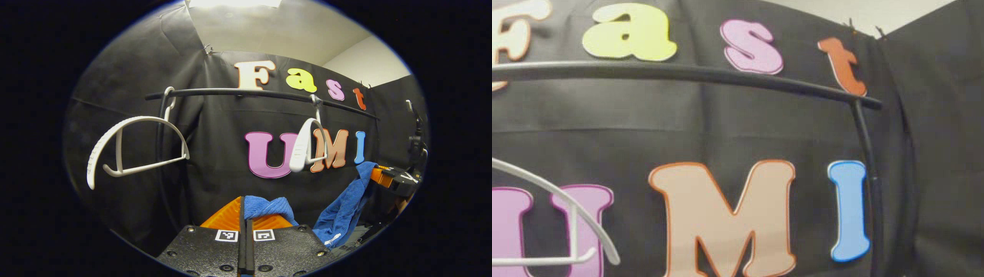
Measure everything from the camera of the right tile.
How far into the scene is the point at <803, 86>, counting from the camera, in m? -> 0.355 m from the camera.
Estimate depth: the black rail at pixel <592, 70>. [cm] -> Maybe 23.2 cm.
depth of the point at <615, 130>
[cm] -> Estimated at 59.3 cm.
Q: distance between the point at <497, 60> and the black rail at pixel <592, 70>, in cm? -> Estimated: 53.8 cm.
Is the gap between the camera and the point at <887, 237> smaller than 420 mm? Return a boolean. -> False
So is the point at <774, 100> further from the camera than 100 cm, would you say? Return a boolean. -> False
